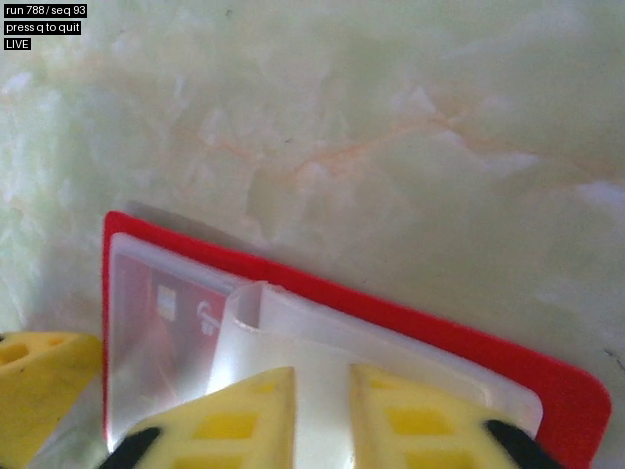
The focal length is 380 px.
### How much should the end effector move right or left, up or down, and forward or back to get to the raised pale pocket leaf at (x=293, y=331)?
8 millimeters left, 5 millimeters up and 14 millimeters forward, gripper frame.

